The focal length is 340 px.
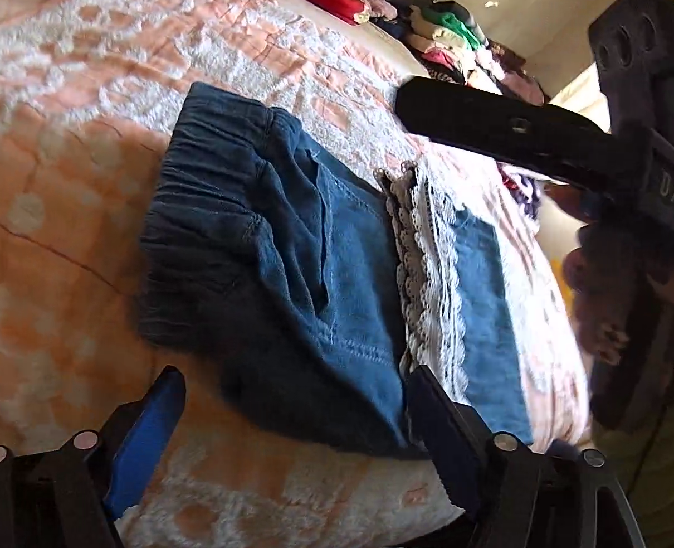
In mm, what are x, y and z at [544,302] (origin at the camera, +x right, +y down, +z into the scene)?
(352, 44, 502)

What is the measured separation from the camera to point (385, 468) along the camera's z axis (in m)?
0.174

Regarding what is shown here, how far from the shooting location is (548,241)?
5.577ft

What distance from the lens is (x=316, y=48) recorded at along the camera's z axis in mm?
434

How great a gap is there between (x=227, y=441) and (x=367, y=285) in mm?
104

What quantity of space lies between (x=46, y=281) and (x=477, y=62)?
2079mm

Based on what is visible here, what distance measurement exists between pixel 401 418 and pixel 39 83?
0.277 meters

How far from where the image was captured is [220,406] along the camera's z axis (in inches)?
4.95

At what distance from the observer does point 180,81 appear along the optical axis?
0.202m

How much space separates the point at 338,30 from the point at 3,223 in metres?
0.905

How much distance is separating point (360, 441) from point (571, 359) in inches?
22.39

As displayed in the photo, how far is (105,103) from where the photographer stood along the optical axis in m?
0.147

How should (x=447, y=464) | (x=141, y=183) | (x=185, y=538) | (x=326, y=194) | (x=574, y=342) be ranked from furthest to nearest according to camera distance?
(x=574, y=342)
(x=326, y=194)
(x=141, y=183)
(x=185, y=538)
(x=447, y=464)

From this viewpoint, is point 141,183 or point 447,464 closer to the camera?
point 447,464

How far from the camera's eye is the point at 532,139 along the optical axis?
7.6 cm

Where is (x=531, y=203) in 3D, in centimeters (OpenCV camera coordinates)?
(104.3, -37.4, 159.6)

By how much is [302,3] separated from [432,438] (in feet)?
3.386

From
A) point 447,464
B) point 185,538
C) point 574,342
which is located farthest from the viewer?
point 574,342

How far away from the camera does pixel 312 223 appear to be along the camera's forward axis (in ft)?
0.443

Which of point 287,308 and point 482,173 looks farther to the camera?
point 482,173

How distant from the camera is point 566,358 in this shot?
481 millimetres

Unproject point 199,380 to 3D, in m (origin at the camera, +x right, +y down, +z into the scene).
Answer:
(-0.054, 0.042, 0.124)

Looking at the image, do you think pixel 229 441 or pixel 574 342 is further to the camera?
pixel 574 342
